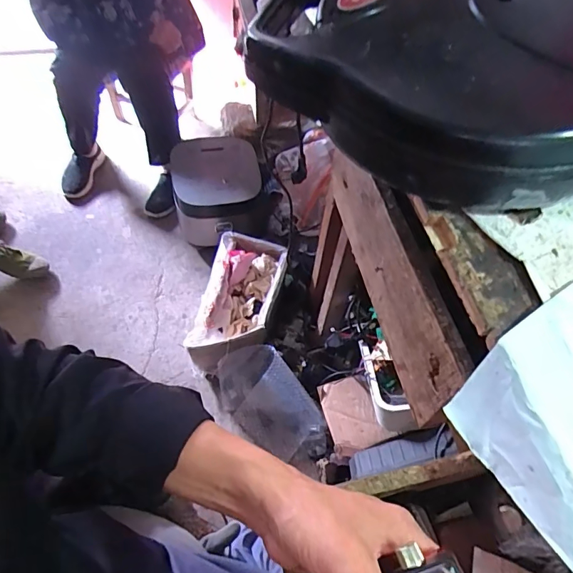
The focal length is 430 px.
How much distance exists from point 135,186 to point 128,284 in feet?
1.247

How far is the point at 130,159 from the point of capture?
65.57 inches

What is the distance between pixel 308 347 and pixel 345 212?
0.581 meters

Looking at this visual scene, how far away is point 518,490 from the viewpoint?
290 millimetres

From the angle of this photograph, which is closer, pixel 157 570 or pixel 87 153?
pixel 157 570

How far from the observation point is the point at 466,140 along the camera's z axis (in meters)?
0.335

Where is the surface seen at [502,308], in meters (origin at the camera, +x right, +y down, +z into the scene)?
(0.169, 0.017, 0.340)

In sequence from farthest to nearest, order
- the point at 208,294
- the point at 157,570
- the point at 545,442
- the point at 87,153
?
the point at 87,153 → the point at 208,294 → the point at 157,570 → the point at 545,442

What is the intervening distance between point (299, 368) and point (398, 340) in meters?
0.562

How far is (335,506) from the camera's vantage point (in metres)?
0.276

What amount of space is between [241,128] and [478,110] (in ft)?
3.672

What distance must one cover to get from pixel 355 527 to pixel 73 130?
4.192 feet

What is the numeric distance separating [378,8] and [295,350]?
0.859m

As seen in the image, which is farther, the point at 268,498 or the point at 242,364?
the point at 242,364

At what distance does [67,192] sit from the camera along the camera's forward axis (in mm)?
1321

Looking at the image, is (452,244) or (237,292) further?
(237,292)

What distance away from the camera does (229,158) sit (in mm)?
1209

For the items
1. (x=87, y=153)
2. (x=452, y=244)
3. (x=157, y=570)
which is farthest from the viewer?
(x=87, y=153)

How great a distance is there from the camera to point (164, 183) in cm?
132.9

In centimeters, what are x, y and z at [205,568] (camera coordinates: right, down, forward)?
(-9.3, 32.3, 49.7)

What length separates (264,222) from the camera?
134.6 centimetres

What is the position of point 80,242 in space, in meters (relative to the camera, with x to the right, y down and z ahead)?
(-0.597, -0.127, 1.261)

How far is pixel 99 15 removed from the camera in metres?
0.973
